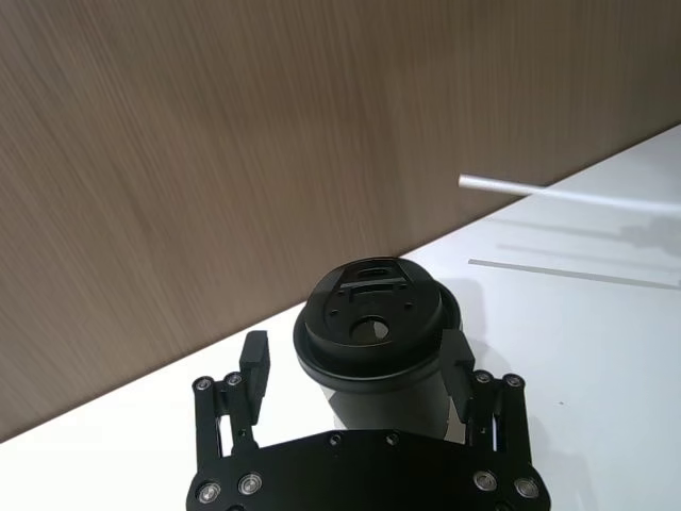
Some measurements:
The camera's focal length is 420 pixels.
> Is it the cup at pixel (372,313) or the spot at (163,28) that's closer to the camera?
cup at pixel (372,313)
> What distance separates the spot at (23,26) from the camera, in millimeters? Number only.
255
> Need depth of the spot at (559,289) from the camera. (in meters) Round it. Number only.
0.36
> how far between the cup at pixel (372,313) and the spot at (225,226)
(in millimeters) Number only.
196
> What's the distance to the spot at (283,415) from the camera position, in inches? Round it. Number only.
12
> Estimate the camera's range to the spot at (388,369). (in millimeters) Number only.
188
